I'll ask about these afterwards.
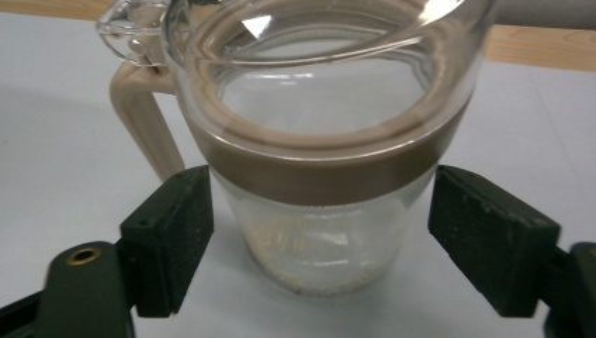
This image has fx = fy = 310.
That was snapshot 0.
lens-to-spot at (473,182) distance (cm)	8.5
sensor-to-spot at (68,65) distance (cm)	26.4
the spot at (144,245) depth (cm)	6.6
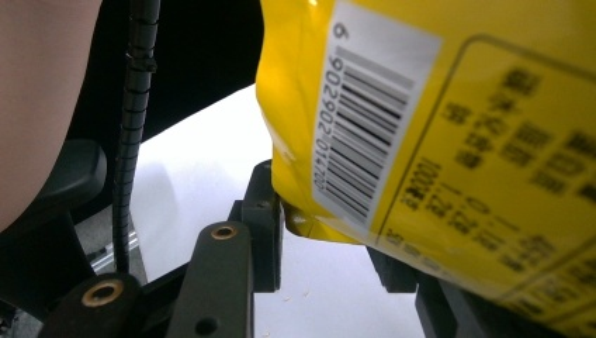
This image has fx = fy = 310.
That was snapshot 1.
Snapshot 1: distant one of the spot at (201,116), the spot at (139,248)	spot at (201,116)
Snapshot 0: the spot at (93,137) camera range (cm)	20.5
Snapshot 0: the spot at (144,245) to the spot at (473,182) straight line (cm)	8.6
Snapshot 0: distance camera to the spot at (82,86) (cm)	24.3
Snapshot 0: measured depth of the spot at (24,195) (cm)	18.1
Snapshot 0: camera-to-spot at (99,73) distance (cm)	25.1
